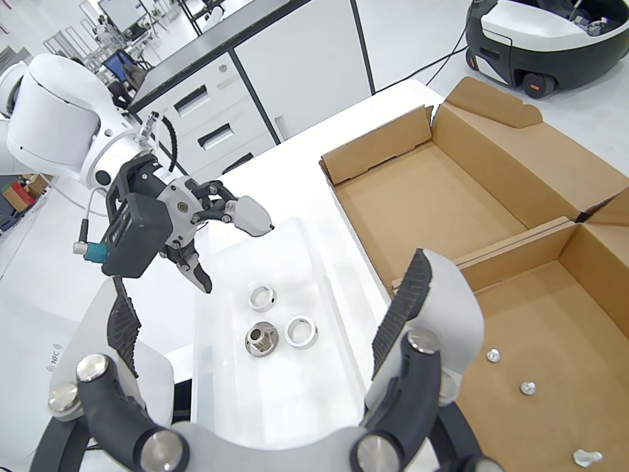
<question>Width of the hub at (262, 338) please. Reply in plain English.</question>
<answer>2.2 inches, roughly.</answer>
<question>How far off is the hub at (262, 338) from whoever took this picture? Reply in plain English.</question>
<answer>Its depth is about 17.1 inches.</answer>
